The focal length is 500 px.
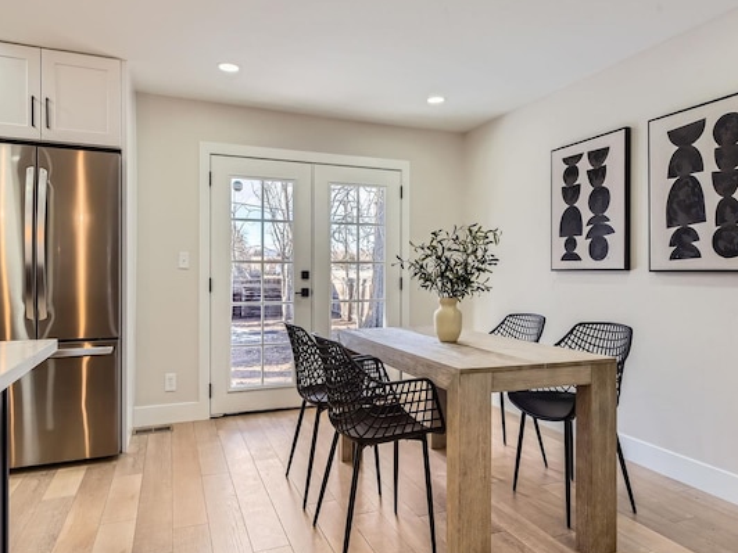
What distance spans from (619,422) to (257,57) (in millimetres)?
3117

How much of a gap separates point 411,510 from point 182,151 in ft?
9.47

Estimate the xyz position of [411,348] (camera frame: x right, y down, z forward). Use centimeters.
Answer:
(19, 33, 226)

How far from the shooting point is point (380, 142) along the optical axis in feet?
14.1

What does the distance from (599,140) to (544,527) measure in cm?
227

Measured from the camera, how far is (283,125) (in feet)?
13.0

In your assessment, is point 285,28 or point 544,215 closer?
point 285,28

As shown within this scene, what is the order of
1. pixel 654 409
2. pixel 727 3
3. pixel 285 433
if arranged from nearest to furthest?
pixel 727 3 < pixel 654 409 < pixel 285 433

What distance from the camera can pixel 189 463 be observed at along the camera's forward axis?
2895mm

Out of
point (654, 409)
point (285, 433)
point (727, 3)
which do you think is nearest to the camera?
point (727, 3)

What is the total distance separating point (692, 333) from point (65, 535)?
10.3 feet

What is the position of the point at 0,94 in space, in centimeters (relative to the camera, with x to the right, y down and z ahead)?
(-204, -101, 279)

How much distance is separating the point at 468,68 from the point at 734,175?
1598mm

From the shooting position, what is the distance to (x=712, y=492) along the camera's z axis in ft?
8.17

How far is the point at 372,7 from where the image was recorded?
96.0 inches

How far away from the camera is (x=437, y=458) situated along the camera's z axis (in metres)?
3.00

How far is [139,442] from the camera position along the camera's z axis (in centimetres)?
325

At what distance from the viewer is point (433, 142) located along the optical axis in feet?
14.7

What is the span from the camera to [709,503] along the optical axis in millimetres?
2397

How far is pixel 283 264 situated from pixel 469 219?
174 centimetres

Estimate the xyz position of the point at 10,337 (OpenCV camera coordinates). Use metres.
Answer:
(-1.94, 0.33, 2.71)

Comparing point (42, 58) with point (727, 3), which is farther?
point (42, 58)

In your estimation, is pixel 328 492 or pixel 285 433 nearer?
pixel 328 492
